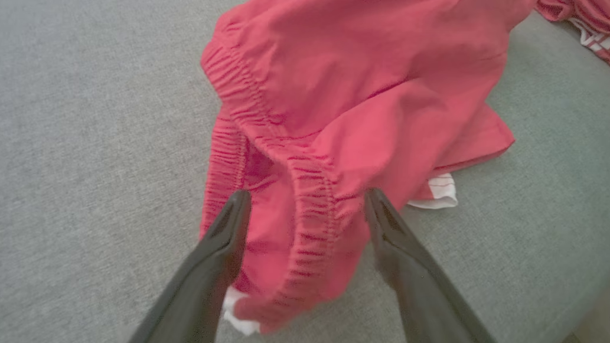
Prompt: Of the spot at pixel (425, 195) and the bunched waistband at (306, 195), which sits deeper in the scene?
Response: The farther one is the spot at pixel (425, 195).

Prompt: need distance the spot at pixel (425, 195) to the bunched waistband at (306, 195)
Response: approx 8.8 centimetres

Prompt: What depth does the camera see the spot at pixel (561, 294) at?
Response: The spot at pixel (561, 294) sits about 16.9 centimetres away.

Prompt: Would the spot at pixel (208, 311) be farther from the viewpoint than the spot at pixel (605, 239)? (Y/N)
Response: N

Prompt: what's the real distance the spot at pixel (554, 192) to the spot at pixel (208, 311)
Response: About 23.5 centimetres apart.

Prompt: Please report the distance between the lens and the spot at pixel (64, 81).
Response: 18.1 centimetres.

